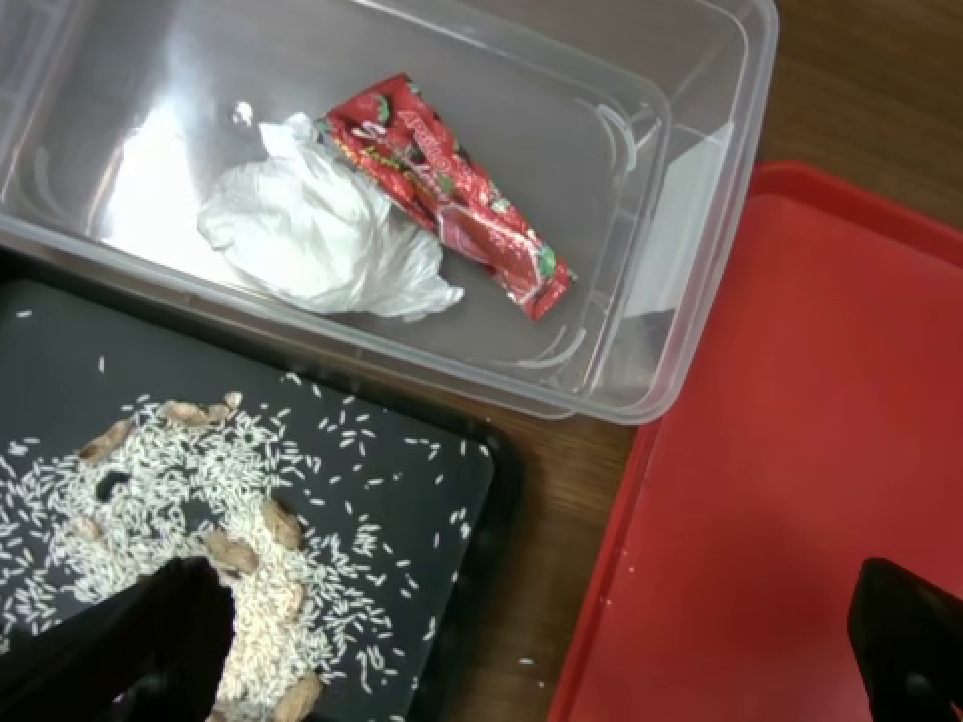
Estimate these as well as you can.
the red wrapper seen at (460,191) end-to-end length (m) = 0.135
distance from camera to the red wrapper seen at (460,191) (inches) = 12.5
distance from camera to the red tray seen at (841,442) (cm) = 35.8
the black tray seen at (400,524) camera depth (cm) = 31.6
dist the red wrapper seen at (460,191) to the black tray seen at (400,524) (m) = 0.165
